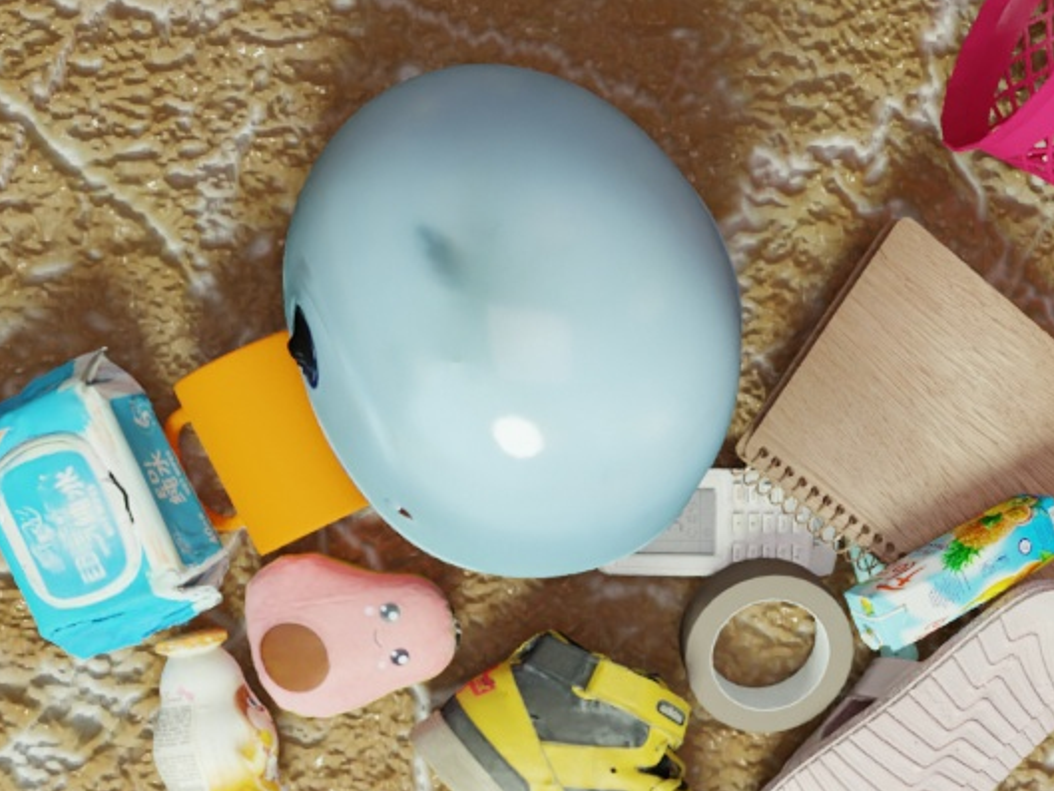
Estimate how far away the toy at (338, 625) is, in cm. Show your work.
Endpoints: (245, 629), (458, 631)
True size ~ 11.3 cm
Size in the image = sqrt((458 - 245)**2 + (631 - 629)**2) = 213 px
Focal length ~ 1830 px
Depth = focal length * true size / size in the image = 1830 * 11.3 / 213 = 97.1 cm
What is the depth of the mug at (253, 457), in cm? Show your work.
Endpoints: (214, 360), (300, 539)
True size ~ 10.3 cm
Size in the image = sqrt((300 - 214)**2 + (539 - 360)**2) = 199 px
Depth = focal length * true size / size in the image = 1830 * 10.3 / 199 = 94.7 cm
